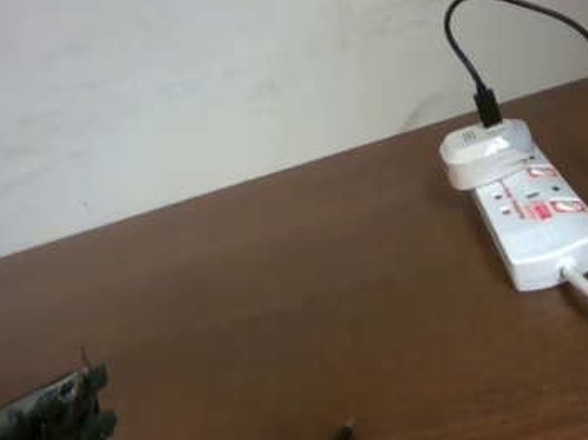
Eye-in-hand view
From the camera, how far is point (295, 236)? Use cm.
51.2 centimetres
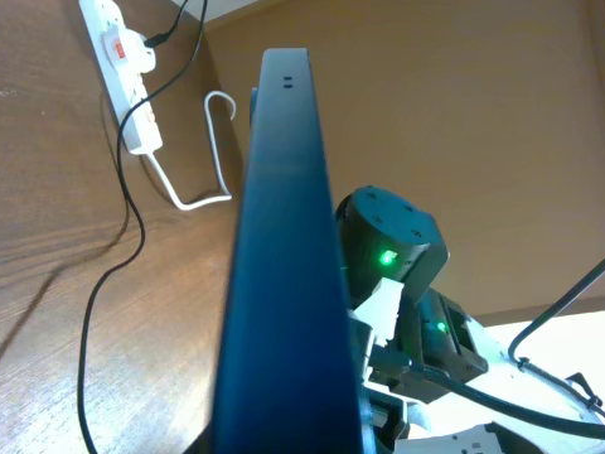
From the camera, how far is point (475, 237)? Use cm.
87.6 centimetres
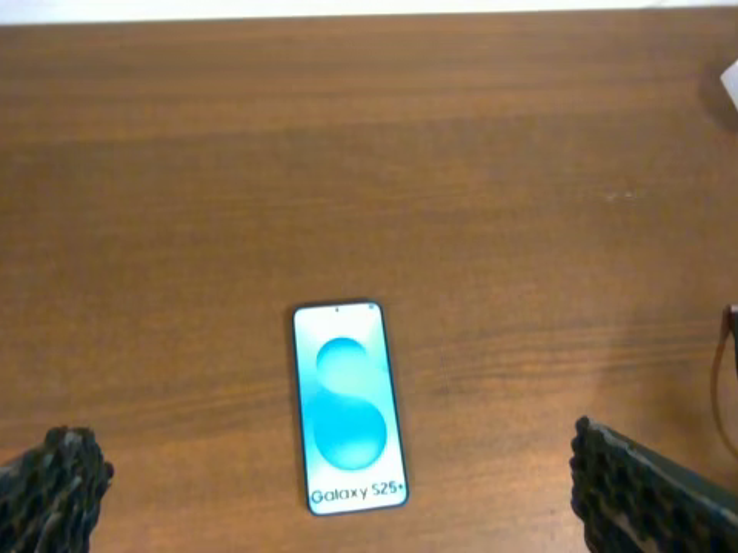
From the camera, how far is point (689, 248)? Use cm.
50.8 centimetres
